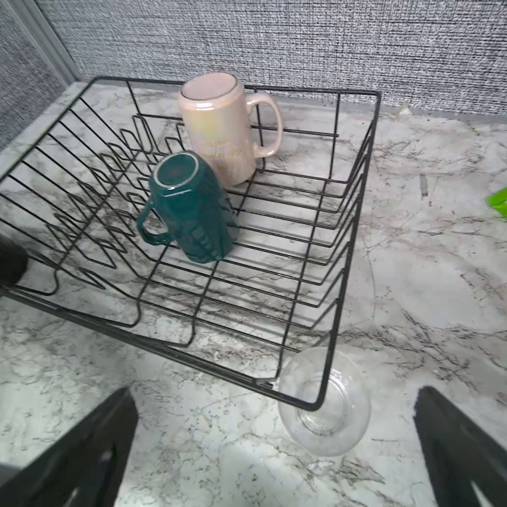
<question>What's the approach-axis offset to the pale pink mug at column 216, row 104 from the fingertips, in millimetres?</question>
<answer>Around 309 mm to go.</answer>
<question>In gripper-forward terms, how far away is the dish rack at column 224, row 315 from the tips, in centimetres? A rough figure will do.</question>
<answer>Approx. 22 cm.</answer>
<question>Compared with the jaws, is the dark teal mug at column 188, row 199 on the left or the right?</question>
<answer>Easy: left.</answer>
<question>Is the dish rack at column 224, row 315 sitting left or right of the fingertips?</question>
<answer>Left, no doubt.</answer>
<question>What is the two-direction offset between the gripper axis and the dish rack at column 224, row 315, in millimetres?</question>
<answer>The sideways and vertical offset from the gripper's axis to the dish rack at column 224, row 315 is 66 mm left and 144 mm down.</answer>
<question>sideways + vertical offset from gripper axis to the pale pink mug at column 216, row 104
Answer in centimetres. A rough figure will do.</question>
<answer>The sideways and vertical offset from the gripper's axis to the pale pink mug at column 216, row 104 is 7 cm left and 8 cm up.</answer>
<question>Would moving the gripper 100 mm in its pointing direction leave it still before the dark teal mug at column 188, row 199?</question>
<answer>yep</answer>
